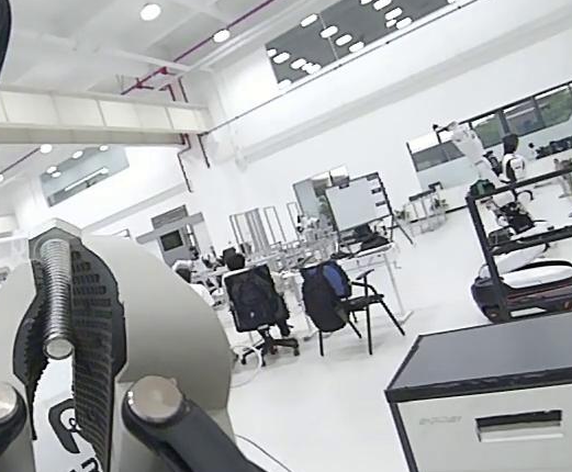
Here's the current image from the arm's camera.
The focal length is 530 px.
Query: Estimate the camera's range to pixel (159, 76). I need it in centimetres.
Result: 694.2 cm.
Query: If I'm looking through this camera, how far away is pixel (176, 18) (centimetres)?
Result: 602.3 cm.
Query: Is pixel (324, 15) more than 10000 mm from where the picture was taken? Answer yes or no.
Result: No.
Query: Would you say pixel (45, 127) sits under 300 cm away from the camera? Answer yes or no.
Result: No.
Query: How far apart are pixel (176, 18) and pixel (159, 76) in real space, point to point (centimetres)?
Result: 107.5 cm.
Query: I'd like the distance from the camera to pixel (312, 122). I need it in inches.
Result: 266.0 in.
